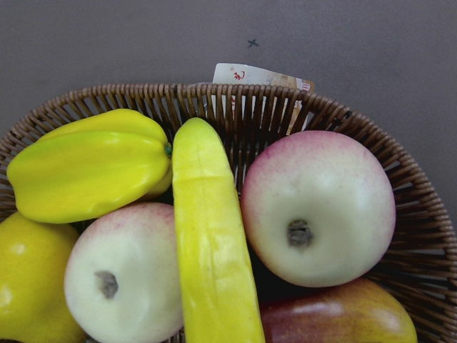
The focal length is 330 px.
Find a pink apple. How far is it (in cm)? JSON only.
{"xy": [318, 203], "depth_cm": 15.1}
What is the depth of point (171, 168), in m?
0.199
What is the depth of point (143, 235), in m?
0.169
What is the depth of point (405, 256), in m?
0.197
